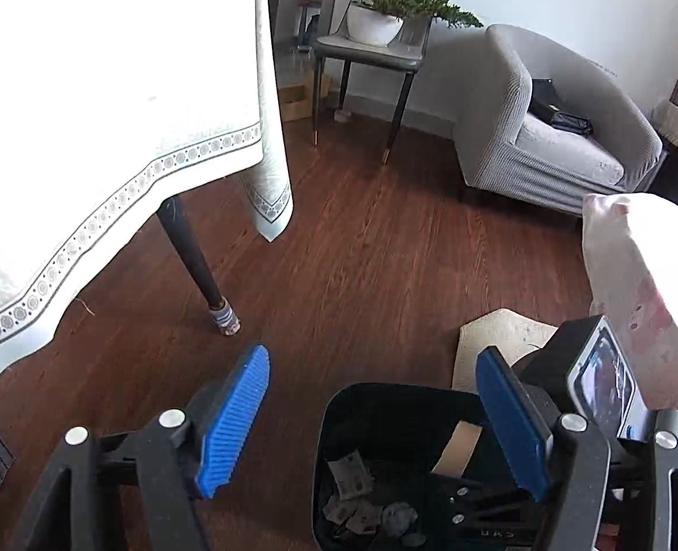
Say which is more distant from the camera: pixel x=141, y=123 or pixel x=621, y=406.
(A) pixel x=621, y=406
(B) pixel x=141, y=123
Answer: (B) pixel x=141, y=123
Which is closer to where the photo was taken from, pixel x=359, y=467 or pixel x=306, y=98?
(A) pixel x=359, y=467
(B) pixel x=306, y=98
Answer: (A) pixel x=359, y=467
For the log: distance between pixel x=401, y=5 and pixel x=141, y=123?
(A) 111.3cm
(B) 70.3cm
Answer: (A) 111.3cm
